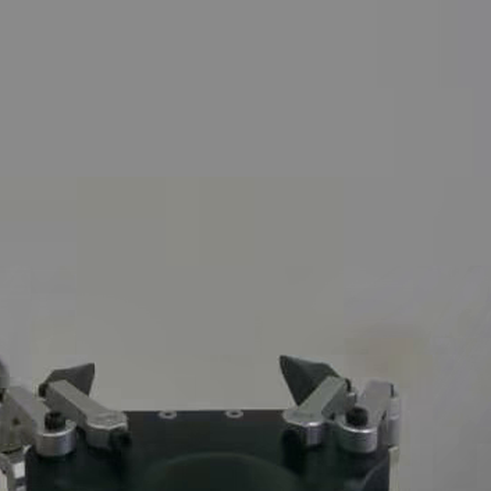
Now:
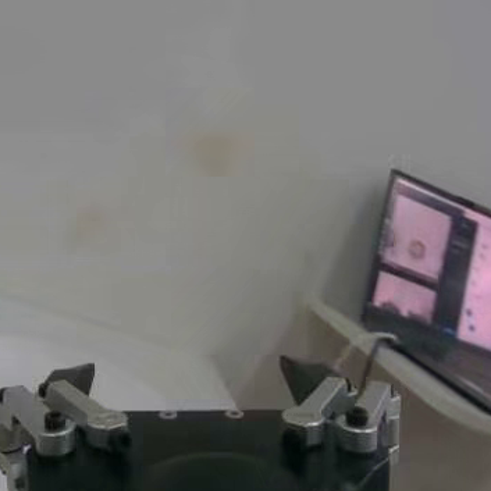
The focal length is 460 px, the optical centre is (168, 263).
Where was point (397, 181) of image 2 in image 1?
out of view
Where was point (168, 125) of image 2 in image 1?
[317, 321]
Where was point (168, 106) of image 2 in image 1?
[316, 299]
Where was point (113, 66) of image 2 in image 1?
[249, 263]
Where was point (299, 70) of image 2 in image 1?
[477, 242]
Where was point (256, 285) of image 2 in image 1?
out of view
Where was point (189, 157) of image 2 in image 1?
[347, 356]
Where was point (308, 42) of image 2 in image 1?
[483, 210]
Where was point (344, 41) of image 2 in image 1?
out of view
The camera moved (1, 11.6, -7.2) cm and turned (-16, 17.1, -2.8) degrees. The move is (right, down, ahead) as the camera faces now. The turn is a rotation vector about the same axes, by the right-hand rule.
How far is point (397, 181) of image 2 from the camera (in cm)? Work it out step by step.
Same point in image 1: out of view, so can't triangulate
Depth by eye ≈ 73.9 cm
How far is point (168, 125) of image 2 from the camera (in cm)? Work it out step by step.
Same point in image 1: (317, 321)
Lens distortion: small
With the camera's turn undone = (317, 321) rotated by (16, -17.1, 2.8) degrees = (174, 195)
Disparity in y = 195 - 125 = 70 px
Pixels from centre = 195 - 263 = -68 px
Depth = (focal length * move down - pixels from centre * move ahead) / disparity = (460 * 11.6 - (-68) * (-7.2)) / 70 = (5336 - 489.6) / 70 = 4846.4 / 70 = 69.2 cm
